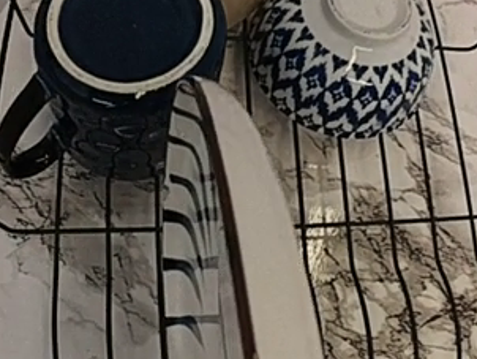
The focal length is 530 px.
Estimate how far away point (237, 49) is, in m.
0.32
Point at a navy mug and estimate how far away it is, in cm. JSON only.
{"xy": [130, 22], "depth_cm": 20.5}
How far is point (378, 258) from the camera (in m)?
0.32
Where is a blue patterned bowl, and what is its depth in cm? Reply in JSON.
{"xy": [345, 41], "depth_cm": 27.3}
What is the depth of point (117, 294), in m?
0.28
